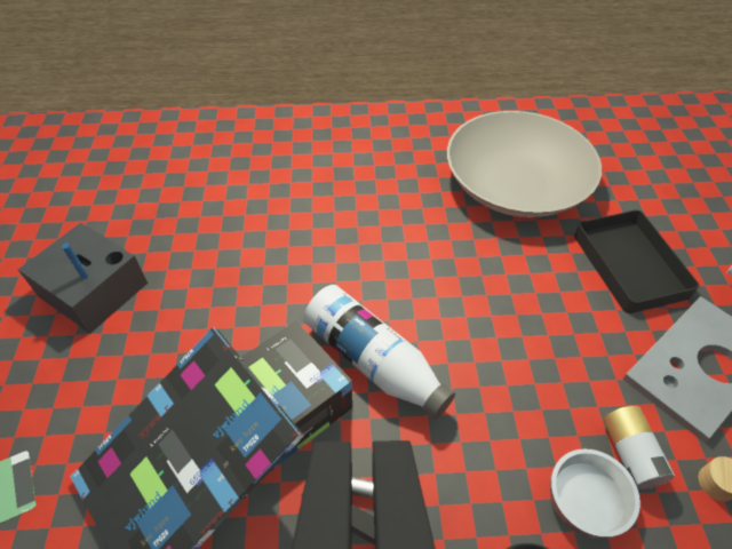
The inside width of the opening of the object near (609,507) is 6.2 centimetres.
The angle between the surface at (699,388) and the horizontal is 0°.
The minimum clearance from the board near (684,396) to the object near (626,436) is 2.9 centimetres.
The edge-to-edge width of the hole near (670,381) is 1.4 centimetres.
